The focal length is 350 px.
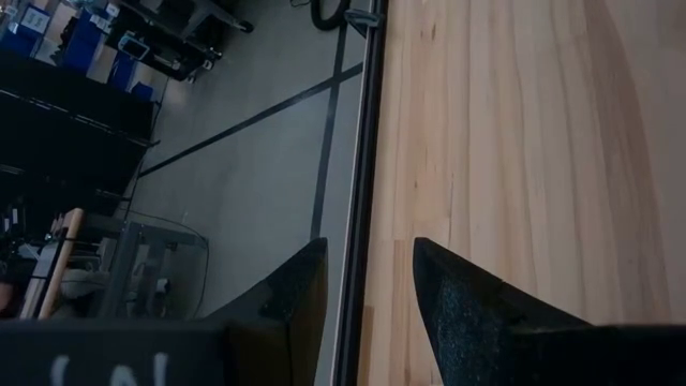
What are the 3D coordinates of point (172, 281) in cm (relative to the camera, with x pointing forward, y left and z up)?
(287.1, 144.1, -70.5)

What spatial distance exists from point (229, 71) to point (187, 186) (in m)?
1.226

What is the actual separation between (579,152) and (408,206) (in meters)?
0.178

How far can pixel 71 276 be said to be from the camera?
7.371ft

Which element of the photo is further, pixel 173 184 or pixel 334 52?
pixel 173 184

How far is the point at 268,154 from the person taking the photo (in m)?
2.435

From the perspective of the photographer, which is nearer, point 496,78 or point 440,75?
point 496,78

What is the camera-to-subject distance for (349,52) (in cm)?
214.4

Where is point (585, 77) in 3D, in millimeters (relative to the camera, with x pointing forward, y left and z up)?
(318, -223, 110)

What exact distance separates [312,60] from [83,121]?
10.847 feet

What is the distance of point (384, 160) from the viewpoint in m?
0.463

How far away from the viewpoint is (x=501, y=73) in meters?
0.379

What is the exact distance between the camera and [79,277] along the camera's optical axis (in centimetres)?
227.2

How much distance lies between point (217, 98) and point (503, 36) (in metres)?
3.508

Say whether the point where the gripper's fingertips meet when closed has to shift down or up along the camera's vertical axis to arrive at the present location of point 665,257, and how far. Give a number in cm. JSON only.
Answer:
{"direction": "down", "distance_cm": 2.5}

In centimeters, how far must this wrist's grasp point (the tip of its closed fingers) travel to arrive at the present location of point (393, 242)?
30.9

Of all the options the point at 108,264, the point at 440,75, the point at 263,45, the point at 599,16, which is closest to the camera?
the point at 599,16

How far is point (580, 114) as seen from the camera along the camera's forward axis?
0.312m

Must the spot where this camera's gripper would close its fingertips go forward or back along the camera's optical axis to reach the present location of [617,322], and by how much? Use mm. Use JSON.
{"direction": "forward", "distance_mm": 144}

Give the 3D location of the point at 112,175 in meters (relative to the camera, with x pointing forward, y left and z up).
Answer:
(4.379, 2.970, 0.274)

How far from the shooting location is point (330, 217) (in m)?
1.797

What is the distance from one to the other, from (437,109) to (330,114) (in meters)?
1.708

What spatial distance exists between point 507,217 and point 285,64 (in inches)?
103.96

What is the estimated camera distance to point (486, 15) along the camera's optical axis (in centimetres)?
41.6

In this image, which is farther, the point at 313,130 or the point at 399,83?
the point at 313,130

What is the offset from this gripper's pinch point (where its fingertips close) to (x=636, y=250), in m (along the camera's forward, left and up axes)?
(0.149, -0.209, -0.021)

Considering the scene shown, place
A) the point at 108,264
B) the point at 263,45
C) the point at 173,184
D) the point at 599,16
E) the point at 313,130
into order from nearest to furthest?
the point at 599,16
the point at 313,130
the point at 108,264
the point at 263,45
the point at 173,184
